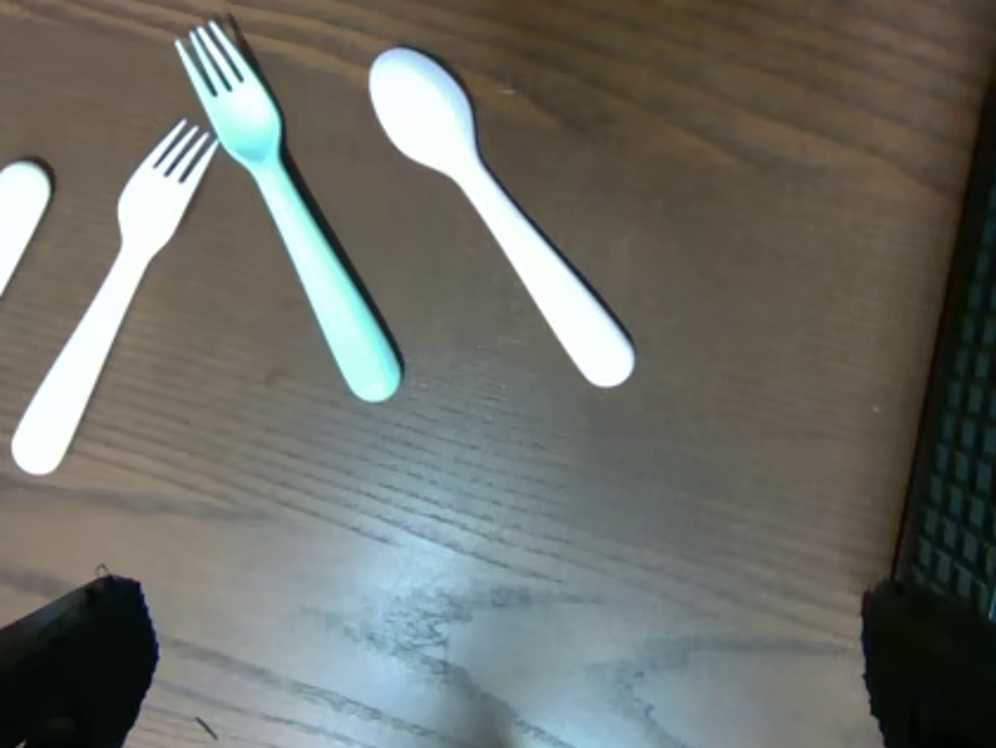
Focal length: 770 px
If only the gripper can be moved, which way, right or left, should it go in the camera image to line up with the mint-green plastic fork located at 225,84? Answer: left
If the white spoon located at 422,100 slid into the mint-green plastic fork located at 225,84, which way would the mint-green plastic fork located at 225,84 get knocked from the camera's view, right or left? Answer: left
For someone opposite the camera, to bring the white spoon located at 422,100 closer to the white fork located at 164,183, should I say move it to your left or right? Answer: right
